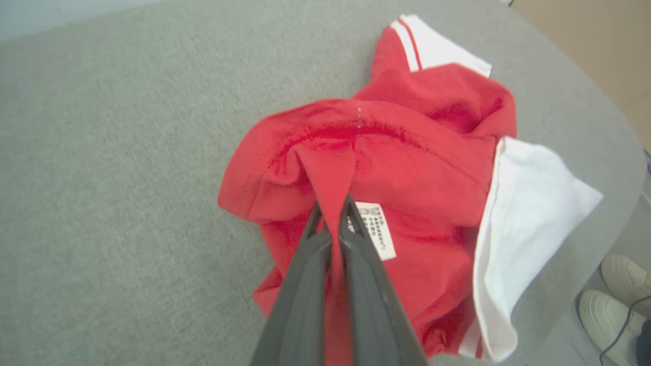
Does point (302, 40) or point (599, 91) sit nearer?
point (302, 40)

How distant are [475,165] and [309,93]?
0.455 feet

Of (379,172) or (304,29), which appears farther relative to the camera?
(304,29)

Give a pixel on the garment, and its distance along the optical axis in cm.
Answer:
(407, 152), 12.1 cm

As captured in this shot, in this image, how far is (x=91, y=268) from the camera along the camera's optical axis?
135 millimetres

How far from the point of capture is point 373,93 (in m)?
0.151

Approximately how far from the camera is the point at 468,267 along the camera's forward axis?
137 mm

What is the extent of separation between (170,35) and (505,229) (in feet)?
1.002

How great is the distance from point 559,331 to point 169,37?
412mm

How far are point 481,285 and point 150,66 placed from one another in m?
0.283

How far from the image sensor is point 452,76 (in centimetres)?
15.8

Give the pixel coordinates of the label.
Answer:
(376, 229)

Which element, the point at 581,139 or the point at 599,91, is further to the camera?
the point at 599,91

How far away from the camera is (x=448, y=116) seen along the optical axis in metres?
0.159

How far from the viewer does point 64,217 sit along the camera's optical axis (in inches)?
5.56

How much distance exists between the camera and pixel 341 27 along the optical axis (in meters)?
0.252

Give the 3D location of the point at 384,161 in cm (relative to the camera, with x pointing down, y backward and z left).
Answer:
(-1.5, -11.7, -2.7)

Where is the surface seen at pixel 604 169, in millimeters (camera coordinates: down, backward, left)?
(-26, -251, -298)

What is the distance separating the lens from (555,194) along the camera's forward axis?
158 millimetres
